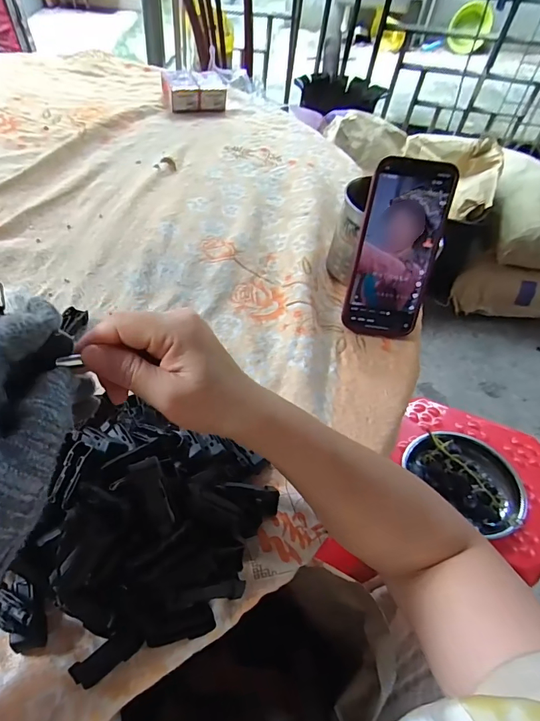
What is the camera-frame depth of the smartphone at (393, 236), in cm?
41.6
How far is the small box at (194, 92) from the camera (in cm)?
73.4
